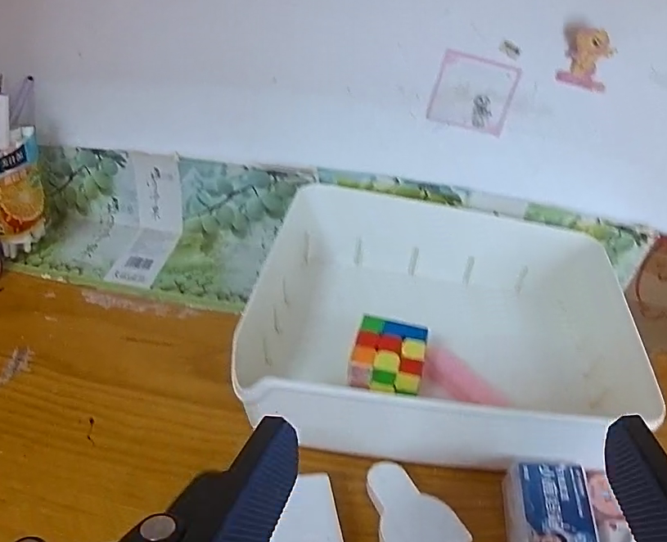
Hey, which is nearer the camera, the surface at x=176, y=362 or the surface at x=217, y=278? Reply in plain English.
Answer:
The surface at x=176, y=362 is nearer the lens.
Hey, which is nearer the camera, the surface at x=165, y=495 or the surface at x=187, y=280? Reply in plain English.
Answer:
The surface at x=165, y=495 is nearer the lens.
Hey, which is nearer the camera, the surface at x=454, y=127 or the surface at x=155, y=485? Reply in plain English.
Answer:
The surface at x=155, y=485 is nearer the lens.
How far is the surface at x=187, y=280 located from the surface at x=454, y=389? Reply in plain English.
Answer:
That's roughly 28.6 cm.
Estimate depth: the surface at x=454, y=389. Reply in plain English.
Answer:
The surface at x=454, y=389 sits about 41.0 cm away.
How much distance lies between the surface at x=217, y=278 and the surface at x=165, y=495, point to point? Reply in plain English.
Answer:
Close to 23.8 cm.
